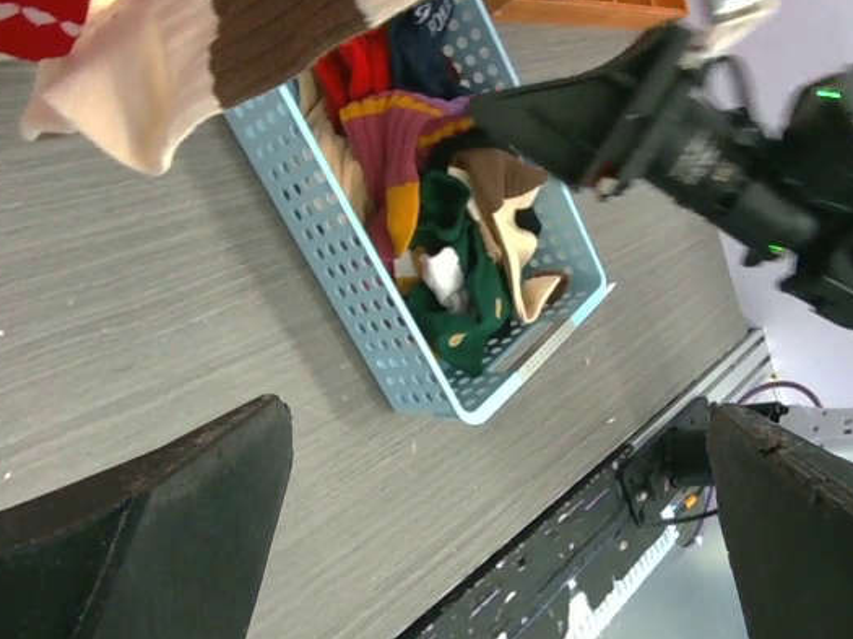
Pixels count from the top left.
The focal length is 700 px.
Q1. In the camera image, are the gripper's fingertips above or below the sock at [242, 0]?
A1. Below

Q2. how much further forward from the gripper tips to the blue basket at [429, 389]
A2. 7.5 inches

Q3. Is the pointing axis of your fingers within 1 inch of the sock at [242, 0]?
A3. No

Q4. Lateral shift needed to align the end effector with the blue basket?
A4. Left: 2.0 inches

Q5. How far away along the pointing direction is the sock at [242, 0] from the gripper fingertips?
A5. 3.7 inches

